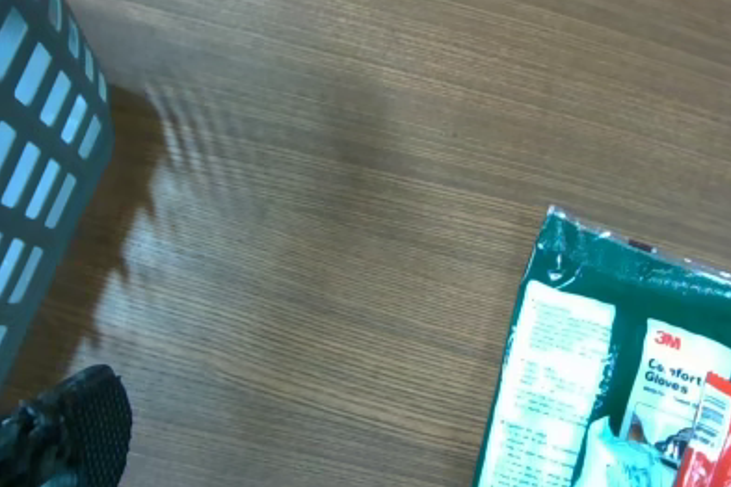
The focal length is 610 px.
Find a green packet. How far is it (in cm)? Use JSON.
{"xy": [631, 316], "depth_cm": 34.4}
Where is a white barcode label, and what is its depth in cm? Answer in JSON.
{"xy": [713, 419], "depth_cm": 33.5}
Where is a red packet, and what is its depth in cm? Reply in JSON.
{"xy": [713, 460], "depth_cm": 32.8}
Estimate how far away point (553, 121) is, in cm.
38.8
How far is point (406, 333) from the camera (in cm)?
33.7
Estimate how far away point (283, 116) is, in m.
0.364
